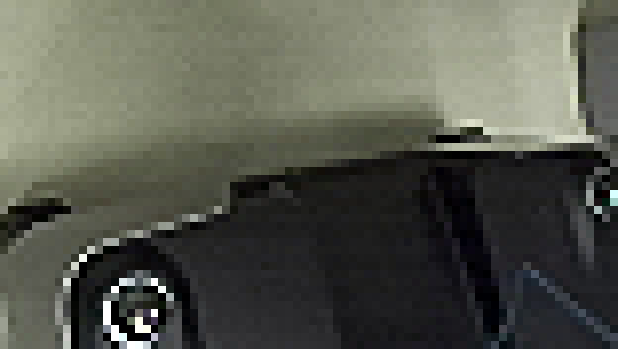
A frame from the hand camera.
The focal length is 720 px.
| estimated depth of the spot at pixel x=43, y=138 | 76.9 cm |
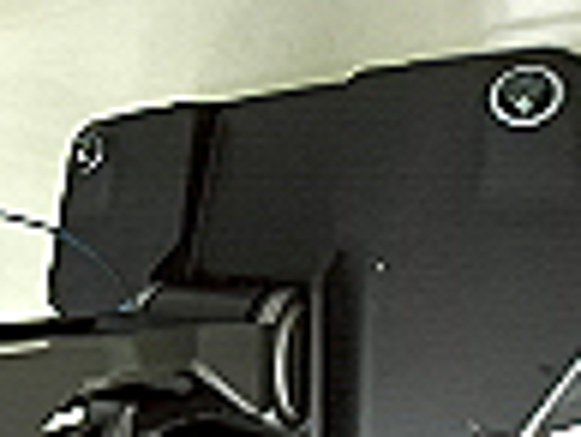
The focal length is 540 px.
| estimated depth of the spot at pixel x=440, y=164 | 52.3 cm |
